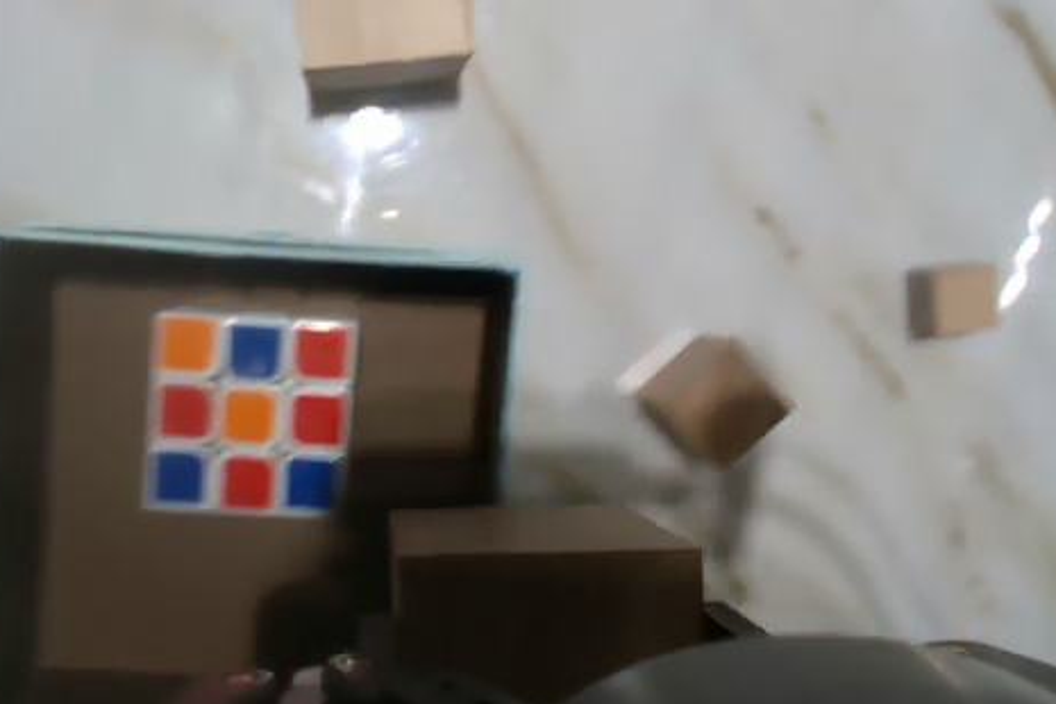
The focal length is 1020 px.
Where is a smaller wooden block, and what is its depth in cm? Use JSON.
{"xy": [952, 294], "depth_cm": 32.7}
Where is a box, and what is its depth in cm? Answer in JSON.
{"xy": [126, 598], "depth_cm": 35.2}
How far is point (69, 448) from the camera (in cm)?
34.4
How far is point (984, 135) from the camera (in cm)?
33.7
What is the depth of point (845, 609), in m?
0.361
